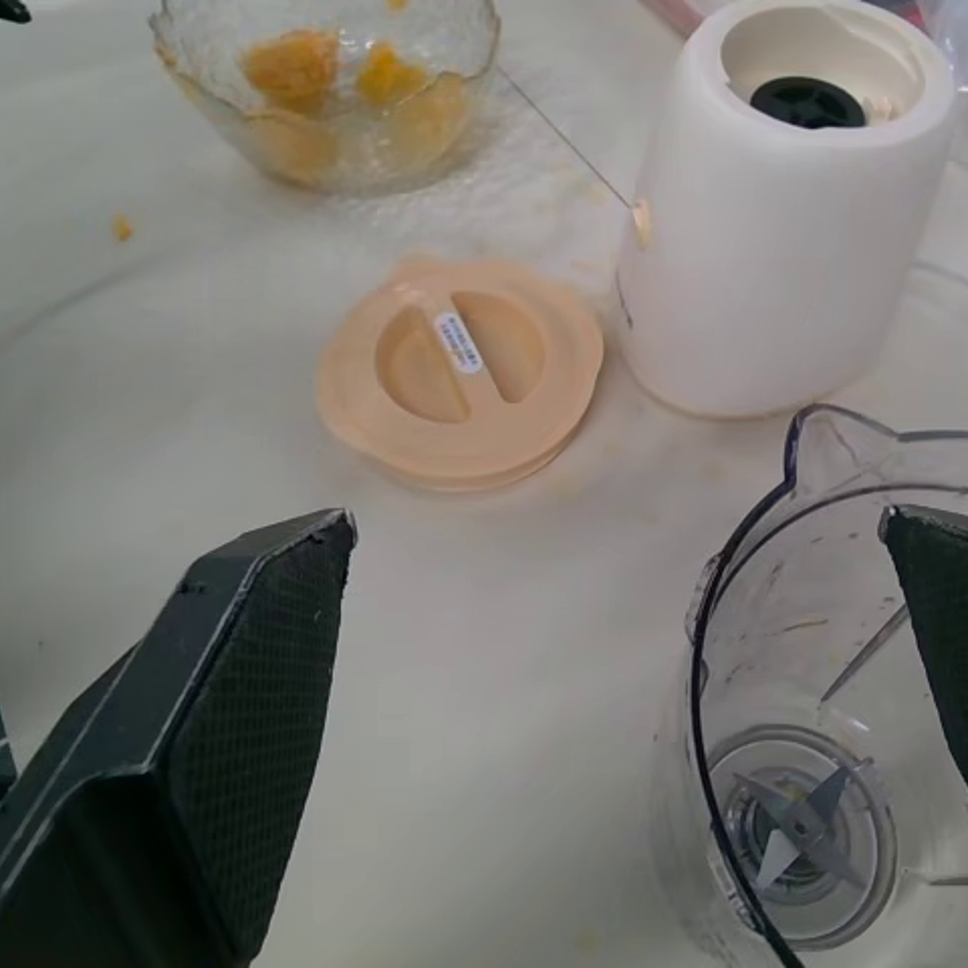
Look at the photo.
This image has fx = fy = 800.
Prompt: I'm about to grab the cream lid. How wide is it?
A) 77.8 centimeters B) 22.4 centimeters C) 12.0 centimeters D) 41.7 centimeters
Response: C

